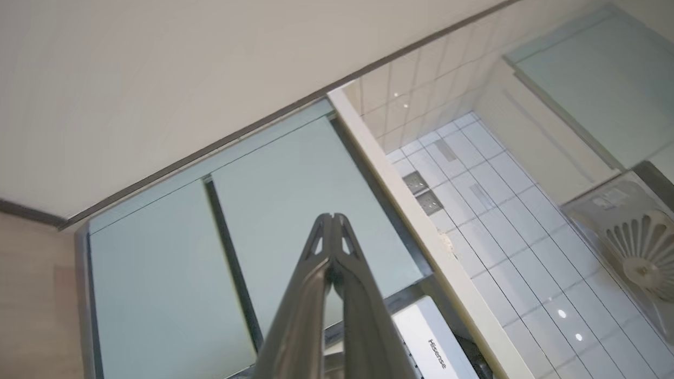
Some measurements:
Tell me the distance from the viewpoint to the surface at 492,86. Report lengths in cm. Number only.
106.1
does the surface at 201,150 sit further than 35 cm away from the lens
yes
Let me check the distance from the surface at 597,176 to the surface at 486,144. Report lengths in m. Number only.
0.407
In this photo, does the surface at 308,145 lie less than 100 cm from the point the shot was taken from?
yes
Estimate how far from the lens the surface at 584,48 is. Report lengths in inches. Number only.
35.9
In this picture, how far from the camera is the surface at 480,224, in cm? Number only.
104.2
